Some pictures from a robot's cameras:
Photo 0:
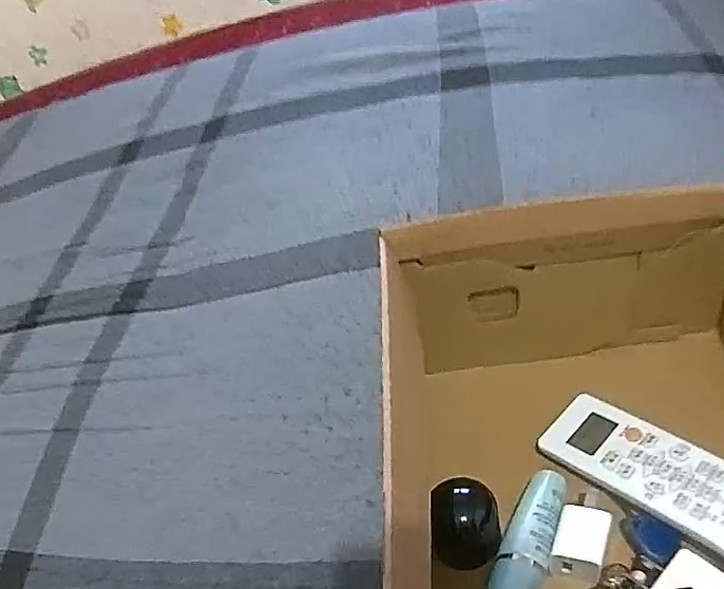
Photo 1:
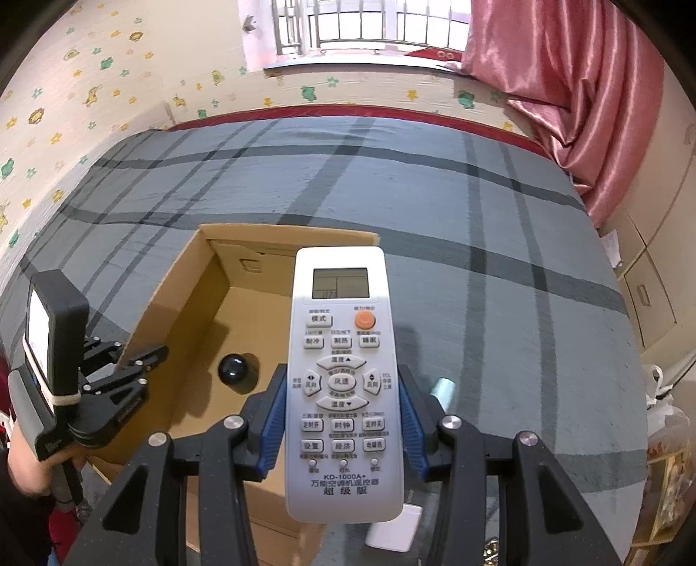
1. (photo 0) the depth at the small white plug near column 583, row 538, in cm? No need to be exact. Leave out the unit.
28
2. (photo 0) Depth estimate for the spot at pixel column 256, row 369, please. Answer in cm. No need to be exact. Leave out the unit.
46
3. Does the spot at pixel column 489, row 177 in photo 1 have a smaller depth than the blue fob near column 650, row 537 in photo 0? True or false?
False
